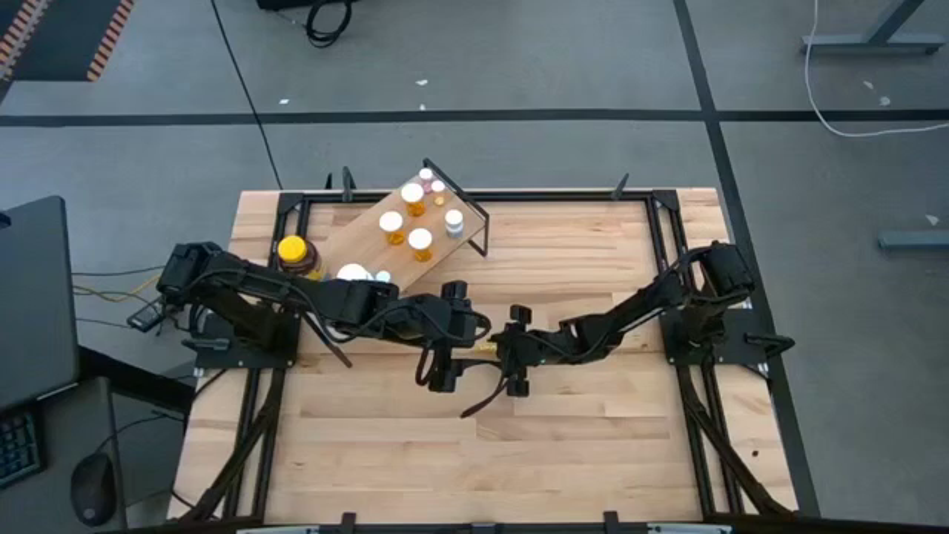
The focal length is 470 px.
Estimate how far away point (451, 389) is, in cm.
72.8
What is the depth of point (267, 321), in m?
0.894
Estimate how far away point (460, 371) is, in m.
0.749
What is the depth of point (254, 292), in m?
0.653
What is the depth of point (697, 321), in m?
0.891
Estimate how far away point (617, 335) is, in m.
0.812
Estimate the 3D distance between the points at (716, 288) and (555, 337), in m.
0.264
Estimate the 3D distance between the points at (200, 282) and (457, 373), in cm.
38.6
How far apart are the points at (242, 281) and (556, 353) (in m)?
0.513
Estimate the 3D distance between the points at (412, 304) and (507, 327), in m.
0.367
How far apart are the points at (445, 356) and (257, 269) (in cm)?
31.0
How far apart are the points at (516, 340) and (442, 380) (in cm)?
21.3
